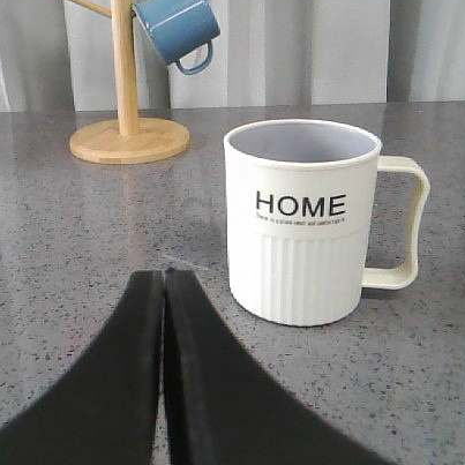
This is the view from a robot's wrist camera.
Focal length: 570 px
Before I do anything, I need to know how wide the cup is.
~10.3 centimeters
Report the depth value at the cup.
~28.7 centimeters
